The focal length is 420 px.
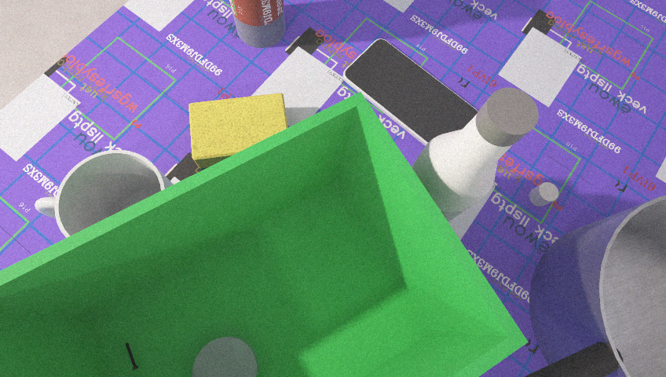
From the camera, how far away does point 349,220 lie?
44.8 centimetres

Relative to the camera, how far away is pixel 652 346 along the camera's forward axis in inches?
16.72

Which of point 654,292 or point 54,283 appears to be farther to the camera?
point 654,292

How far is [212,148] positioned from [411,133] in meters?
0.221

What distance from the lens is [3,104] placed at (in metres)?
1.113

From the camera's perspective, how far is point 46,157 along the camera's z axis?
1.489 ft

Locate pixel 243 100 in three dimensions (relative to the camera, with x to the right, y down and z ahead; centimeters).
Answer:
(-9.7, -9.4, 44.9)

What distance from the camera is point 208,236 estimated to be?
15.18 inches

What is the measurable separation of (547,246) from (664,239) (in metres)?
0.121

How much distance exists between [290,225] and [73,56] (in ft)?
1.083

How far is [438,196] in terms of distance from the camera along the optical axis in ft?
1.044

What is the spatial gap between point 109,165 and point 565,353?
0.443m

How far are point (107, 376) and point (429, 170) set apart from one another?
1.108 ft

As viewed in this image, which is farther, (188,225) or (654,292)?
(654,292)

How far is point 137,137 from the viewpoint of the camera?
0.467m

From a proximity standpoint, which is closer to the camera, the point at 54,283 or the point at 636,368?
the point at 54,283

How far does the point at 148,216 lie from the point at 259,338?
189 mm

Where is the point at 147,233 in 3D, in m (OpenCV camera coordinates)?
(-0.135, 0.033, 0.303)

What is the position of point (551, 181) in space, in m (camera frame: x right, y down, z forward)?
(0.250, -0.009, 0.478)

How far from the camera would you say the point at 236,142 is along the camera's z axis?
1.423ft

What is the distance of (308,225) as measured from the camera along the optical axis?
44.4 centimetres
